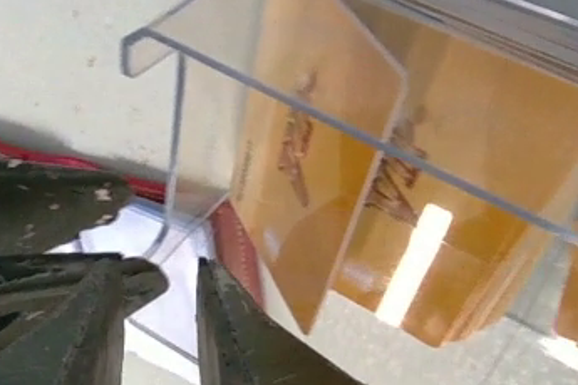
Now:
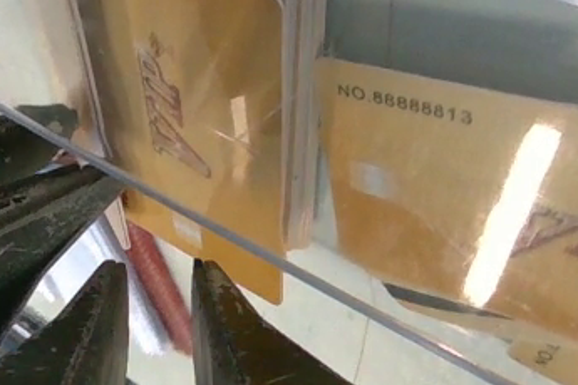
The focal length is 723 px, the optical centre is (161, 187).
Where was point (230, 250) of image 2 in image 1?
[421, 316]
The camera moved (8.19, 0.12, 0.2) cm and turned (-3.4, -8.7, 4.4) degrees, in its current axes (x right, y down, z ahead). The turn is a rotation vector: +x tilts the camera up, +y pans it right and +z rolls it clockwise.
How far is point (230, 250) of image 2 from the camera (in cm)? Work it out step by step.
Same point in image 1: (421, 316)
Lens distortion: small
With the camera's turn undone = (421, 316) rotated by (3.4, 8.7, -4.4) degrees = (559, 254)
Disparity in x = 559 - 230 = 329 px
Pixels from centre = 559 - 161 = 398 px
Depth = (focal length · move right - pixels from centre · move ahead) / disparity = (723 · 8.19 - 398 · 0.2) / 329 = (5921.37 - 79.6) / 329 = 5841.77 / 329 = 17.8 cm
